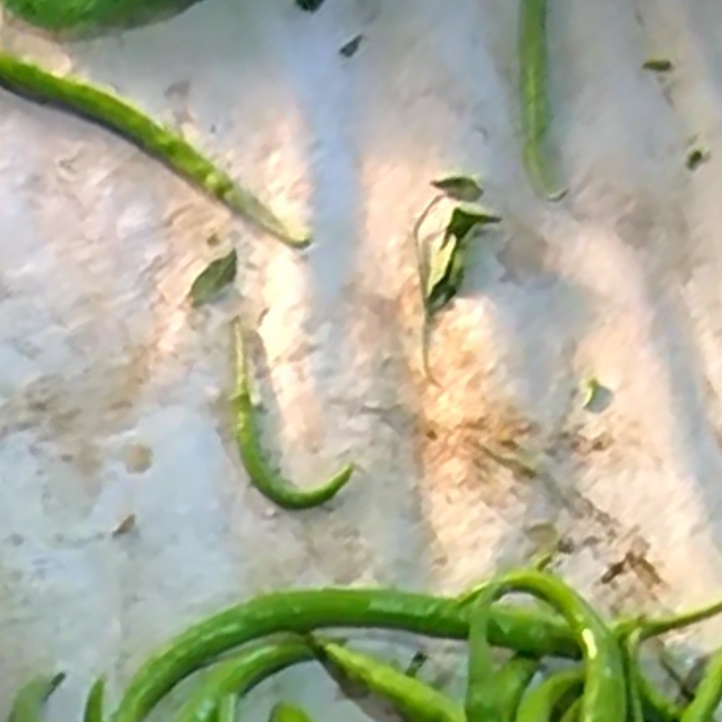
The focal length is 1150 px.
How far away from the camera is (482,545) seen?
520mm

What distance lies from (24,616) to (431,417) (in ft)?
0.674

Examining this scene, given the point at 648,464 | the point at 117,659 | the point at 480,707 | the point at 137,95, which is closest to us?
the point at 480,707

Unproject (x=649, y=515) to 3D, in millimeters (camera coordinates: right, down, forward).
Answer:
(133, 71, 529)

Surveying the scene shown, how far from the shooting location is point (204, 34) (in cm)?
66.4

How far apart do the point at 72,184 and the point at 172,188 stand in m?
0.052

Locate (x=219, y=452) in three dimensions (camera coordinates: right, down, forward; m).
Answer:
(-0.066, 0.043, 0.540)

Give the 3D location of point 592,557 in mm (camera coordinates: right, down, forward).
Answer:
(106, 90, 525)

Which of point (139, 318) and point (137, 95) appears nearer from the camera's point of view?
point (139, 318)

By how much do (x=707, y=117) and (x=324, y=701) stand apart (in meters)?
0.384

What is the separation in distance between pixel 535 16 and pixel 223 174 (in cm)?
21.5

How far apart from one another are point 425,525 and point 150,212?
222 mm

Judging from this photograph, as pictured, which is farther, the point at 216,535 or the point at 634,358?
the point at 634,358

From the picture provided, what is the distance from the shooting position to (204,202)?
0.606 m

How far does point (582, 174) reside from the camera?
621 millimetres

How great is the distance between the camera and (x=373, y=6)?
2.305ft

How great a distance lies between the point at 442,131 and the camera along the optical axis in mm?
624

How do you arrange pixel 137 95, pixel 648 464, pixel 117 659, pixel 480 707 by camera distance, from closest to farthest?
pixel 480 707
pixel 117 659
pixel 648 464
pixel 137 95

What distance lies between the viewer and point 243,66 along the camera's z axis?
65.5 cm

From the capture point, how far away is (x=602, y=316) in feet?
1.907

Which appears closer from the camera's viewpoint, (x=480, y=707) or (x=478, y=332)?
(x=480, y=707)

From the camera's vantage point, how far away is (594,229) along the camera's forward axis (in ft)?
1.982

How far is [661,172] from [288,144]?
204 millimetres
